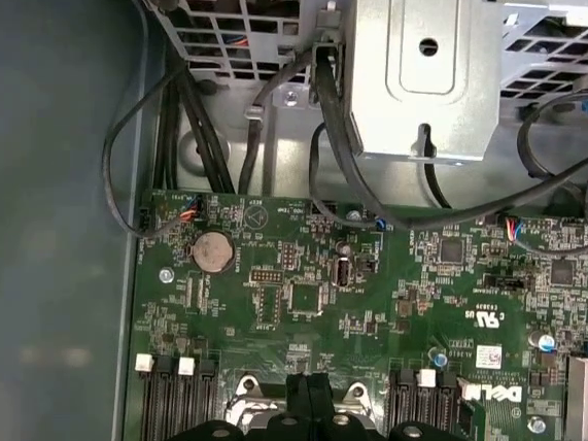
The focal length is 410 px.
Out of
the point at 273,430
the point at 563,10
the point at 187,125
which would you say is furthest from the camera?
the point at 187,125

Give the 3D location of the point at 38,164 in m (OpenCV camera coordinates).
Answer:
(-0.079, -0.017, 0.123)

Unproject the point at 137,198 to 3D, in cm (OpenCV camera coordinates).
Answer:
(-8.0, -1.1, 20.7)

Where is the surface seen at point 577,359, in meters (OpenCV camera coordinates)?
(0.143, 0.070, 0.208)

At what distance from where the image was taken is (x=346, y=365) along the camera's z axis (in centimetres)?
21.0

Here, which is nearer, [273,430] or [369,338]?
[273,430]

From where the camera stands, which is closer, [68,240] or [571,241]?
[68,240]

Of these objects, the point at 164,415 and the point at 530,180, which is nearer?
the point at 164,415

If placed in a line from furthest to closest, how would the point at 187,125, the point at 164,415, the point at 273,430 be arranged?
the point at 187,125, the point at 164,415, the point at 273,430

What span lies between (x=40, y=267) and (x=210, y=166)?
0.360 ft

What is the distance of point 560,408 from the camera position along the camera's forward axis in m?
0.212

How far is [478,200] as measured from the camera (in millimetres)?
228

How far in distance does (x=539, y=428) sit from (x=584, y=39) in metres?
0.183

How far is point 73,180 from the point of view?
0.145m

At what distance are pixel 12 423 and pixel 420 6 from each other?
0.182 m

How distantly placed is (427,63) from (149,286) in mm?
164

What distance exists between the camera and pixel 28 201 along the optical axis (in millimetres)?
119

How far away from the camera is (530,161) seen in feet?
0.662

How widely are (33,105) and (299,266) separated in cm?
13.6

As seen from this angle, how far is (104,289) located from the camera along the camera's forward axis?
18.0 cm

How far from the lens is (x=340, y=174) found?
8.91 inches

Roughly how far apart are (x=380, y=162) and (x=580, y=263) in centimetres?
11.6

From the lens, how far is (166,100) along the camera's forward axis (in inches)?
8.82
